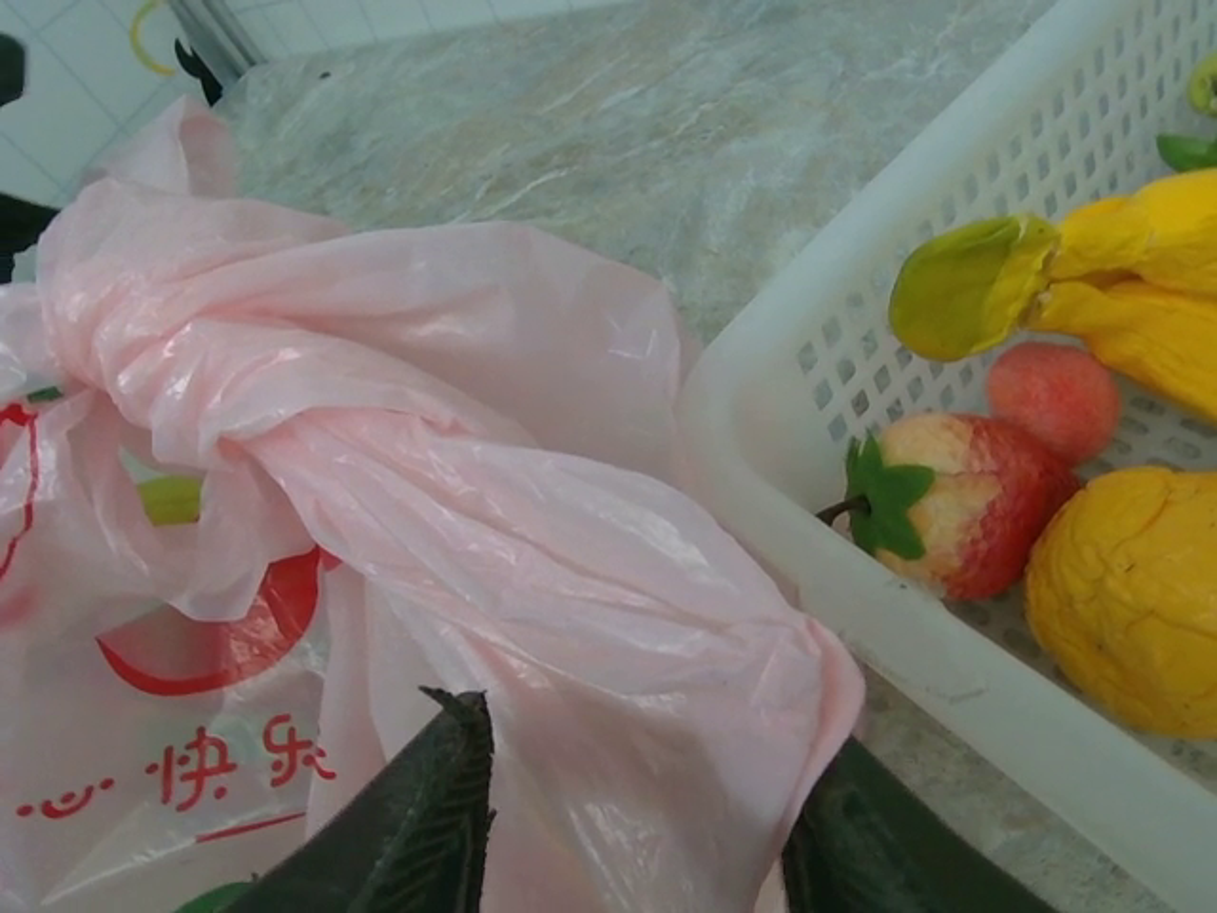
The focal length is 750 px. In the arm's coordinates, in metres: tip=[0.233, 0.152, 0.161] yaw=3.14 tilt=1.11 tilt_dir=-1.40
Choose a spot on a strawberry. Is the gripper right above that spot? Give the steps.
Strawberry: at (953, 495)
Where the gripper would land: (631, 729)
Offset right in the image: about 0.058 m
Offset up in the image: about 0.076 m
Image right, in the arm's axes = (cos(yaw), sin(yaw)) = (cos(3.14), sin(3.14)) = (-1.000, 0.002)
Image up, in the arm's axes = (-sin(yaw), cos(yaw)) = (-0.002, -1.000)
Move = offset right * image right + offset up * image up = 0.058 * (-1.000, 0.002) + 0.076 * (-0.002, -1.000) = (-0.058, -0.076) m
Goal = tip + move = (0.233, 0.152) + (-0.058, -0.076) = (0.175, 0.076) m
Distance to move = sqrt((-0.058)^2 + (-0.076)^2) = 0.096 m
Lined up (within 0.02 m)? 0.096 >= 0.02, so no
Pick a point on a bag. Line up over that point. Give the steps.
Bag: at (432, 407)
Where the gripper would land: (631, 729)
Offset right in the image: about -0.027 m
Offset up in the image: about 0.048 m
Image right, in the arm's axes = (cos(yaw), sin(yaw)) = (cos(3.14), sin(3.14)) = (-1.000, 0.002)
Image up, in the arm's axes = (-sin(yaw), cos(yaw)) = (-0.002, -1.000)
Move = offset right * image right + offset up * image up = -0.027 * (-1.000, 0.002) + 0.048 * (-0.002, -1.000) = (0.027, -0.048) m
Goal = tip + move = (0.233, 0.152) + (0.027, -0.048) = (0.260, 0.104) m
Distance to move = sqrt(0.027^2 + (-0.048)^2) = 0.055 m
Lined up before the move (within 0.02 m)? 0.055 >= 0.02, so no
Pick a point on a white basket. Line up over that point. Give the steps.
White basket: at (1050, 134)
Where the gripper would land: (631, 729)
Offset right in the image: about 0.113 m
Offset up in the image: about 0.182 m
Image right, in the arm's axes = (cos(yaw), sin(yaw)) = (cos(3.14), sin(3.14)) = (-1.000, 0.002)
Image up, in the arm's axes = (-sin(yaw), cos(yaw)) = (-0.002, -1.000)
Move = offset right * image right + offset up * image up = 0.113 * (-1.000, 0.002) + 0.182 * (-0.002, -1.000) = (-0.113, -0.182) m
Goal = tip + move = (0.233, 0.152) + (-0.113, -0.182) = (0.120, -0.030) m
Distance to move = sqrt((-0.113)^2 + (-0.182)^2) = 0.214 m
Lined up before the move (within 0.02 m)? 0.214 >= 0.02, so no
